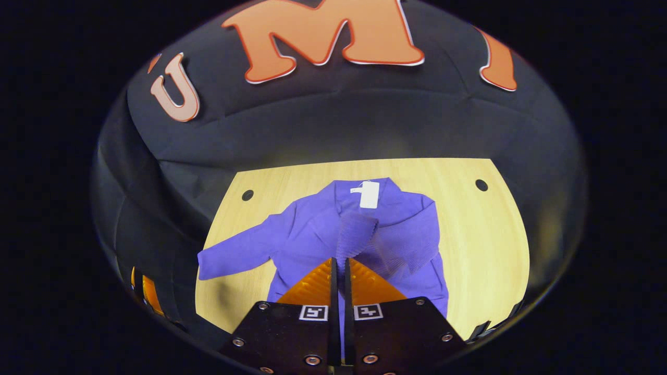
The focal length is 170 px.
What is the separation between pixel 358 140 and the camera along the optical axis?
44.5 centimetres

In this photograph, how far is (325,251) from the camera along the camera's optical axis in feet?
1.190

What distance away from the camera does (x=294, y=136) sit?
1.403ft

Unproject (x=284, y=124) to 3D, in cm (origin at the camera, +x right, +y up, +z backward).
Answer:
(-12.7, 19.9, -38.0)

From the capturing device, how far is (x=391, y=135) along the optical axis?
411 millimetres

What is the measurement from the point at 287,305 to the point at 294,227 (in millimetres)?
363

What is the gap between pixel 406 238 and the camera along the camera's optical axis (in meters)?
0.345

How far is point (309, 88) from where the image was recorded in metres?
0.275

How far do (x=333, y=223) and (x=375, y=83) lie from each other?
372mm

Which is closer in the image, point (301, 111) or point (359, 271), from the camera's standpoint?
point (359, 271)

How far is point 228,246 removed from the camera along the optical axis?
0.414 meters

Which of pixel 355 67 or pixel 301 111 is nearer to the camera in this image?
pixel 355 67

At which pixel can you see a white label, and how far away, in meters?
(369, 194), 0.453 meters

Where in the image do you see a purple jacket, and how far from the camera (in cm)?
(307,234), 40.0 cm

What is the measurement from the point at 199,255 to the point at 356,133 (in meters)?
0.663

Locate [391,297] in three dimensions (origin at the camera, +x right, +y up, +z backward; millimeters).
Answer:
(32, -68, -75)

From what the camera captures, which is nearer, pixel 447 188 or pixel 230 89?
pixel 230 89

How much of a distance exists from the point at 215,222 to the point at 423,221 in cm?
67.6

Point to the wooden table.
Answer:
(479, 234)

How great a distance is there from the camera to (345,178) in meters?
0.517
